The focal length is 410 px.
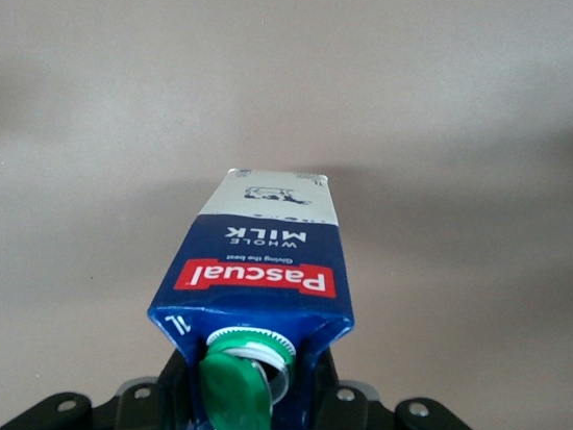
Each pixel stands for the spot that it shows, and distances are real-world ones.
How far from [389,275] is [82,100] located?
1.296ft

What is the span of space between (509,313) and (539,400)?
12.7 centimetres

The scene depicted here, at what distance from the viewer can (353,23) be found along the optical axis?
0.421 m

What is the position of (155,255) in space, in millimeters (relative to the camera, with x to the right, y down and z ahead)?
(-153, 48, 468)

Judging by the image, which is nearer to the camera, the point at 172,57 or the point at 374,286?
the point at 172,57

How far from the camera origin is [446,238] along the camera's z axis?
46.4cm

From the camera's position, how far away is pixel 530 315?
18.95 inches

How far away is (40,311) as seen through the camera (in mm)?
482

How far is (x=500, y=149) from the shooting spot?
1.459 ft

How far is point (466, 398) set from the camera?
0.503 metres

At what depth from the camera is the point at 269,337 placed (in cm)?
12.8

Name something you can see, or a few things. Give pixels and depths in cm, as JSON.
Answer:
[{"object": "milk", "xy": [255, 279], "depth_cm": 14.1}]

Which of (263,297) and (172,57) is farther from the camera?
(172,57)

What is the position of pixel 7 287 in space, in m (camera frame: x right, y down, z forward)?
(-0.337, 0.088, 0.476)

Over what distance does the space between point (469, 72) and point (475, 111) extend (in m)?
0.042

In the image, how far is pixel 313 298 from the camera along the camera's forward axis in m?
0.133

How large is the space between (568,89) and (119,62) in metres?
0.478
